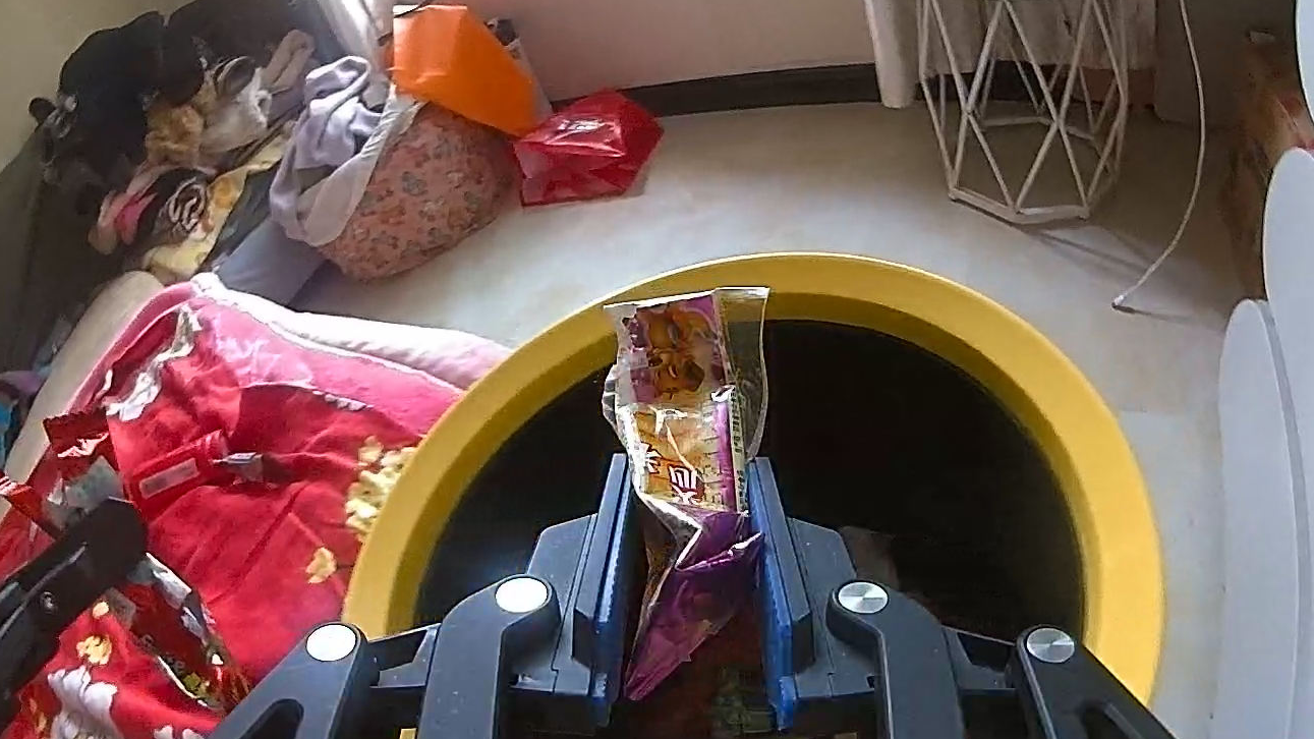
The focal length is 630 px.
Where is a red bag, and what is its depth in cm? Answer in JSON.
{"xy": [590, 152], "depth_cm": 141.5}
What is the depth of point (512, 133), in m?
1.511
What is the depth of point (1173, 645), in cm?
43.7
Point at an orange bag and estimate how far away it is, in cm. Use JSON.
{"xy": [454, 64], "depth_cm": 133.8}
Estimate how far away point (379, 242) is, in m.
1.415
